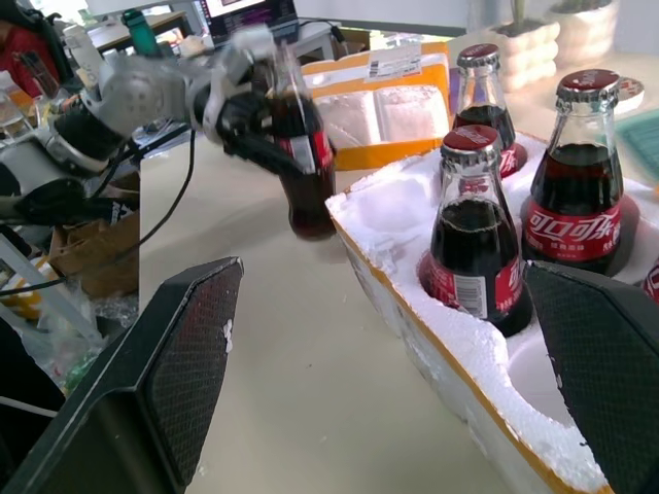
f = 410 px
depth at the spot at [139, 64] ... 38 centimetres.
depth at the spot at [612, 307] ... 7 centimetres.
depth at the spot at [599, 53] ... 62 centimetres.
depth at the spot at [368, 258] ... 28 centimetres.
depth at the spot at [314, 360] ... 33 centimetres.
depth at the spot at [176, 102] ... 40 centimetres.
